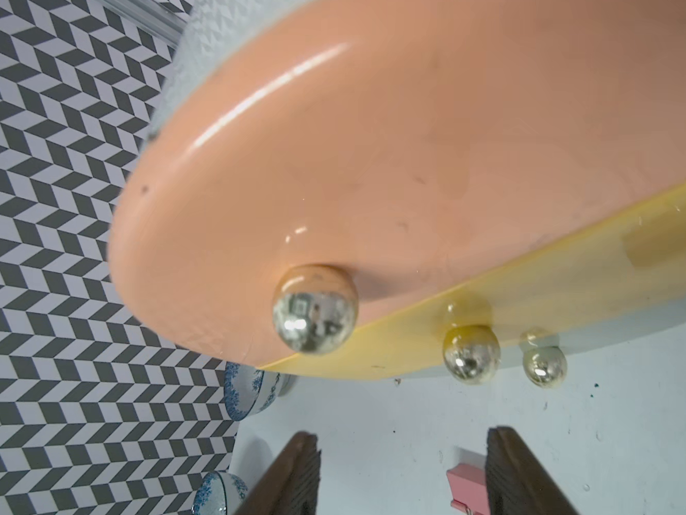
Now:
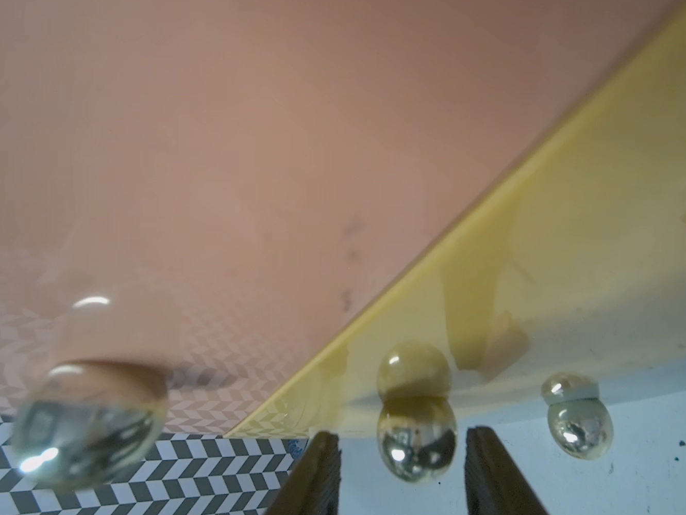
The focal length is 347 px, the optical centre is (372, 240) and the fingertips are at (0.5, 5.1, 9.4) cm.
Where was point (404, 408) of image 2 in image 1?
[467, 334]
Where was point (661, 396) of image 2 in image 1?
[594, 349]
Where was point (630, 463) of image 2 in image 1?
[560, 400]
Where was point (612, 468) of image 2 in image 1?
[546, 405]
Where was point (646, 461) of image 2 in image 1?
[571, 398]
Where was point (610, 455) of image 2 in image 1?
[556, 389]
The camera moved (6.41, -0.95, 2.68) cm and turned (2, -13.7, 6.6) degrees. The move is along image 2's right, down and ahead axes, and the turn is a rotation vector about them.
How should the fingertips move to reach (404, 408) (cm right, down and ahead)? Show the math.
Match in image 1: (467, 334)
Lens distortion: small
Without the rotation = (467, 334) rotated by (-2, 13.7, -6.6) degrees = (579, 340)
Parallax in x = 579 - 404 = 175 px
Pixels from centre = 579 - 372 = 207 px
Depth = (focal length × move right - pixels from centre × move ahead) / parallax = (347 × 6.41 - 207 × 2.68) / 175 = (2224.27 - 554.76) / 175 = 1669.51 / 175 = 9.5 cm
Right of the camera ≈ 0.9 cm
Down from the camera ≈ 4.3 cm
Offset = (right, down, depth) - fingertips = (0.9, 4.3, 9.5) - (0.5, 5.1, 9.4) = (0.4, -0.8, 0.1) cm
Would closing now pinch that exact spot? yes
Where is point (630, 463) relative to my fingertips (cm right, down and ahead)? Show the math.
Match in image 1: (560, 400)
Lens distortion: small
Without the rotation = (560, 400) rotated by (-2, 13.7, -6.6) degrees = (715, 415)
Parallax in x = 715 - 630 = 85 px
Pixels from centre = 715 - 372 = 343 px
Depth = (focal length × move right - pixels from centre × move ahead) / parallax = (347 × 6.41 - 343 × 2.68) / 85 = (2224.27 - 919.24) / 85 = 1305.03 / 85 = 15.4 cm
Right of the camera ≈ 11.4 cm
Down from the camera ≈ 9.3 cm
Offset = (right, down, depth) - fingertips = (11.4, 9.3, 15.4) - (0.5, 5.1, 9.4) = (10.9, 4.2, 6.0) cm
Would closing now pinch that exact spot? no
